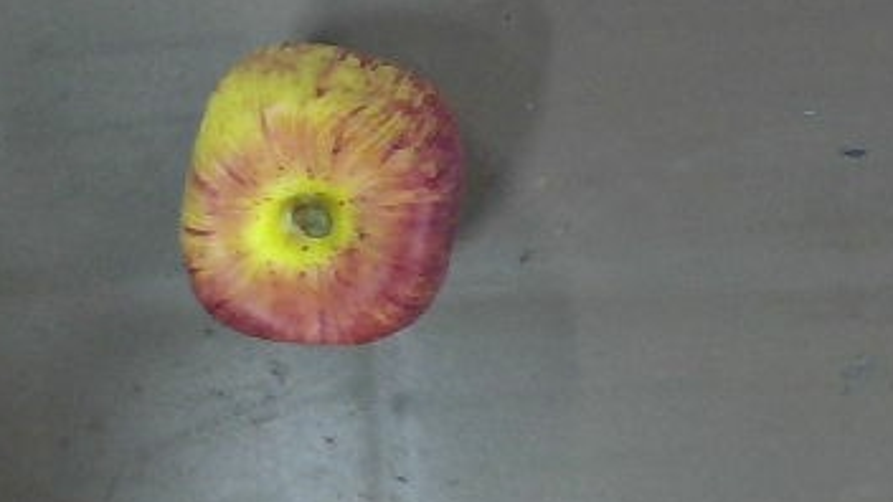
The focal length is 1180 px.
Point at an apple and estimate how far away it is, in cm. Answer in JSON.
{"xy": [323, 178], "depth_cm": 25.1}
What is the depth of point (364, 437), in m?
0.325
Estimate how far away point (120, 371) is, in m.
0.322
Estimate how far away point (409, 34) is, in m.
0.309
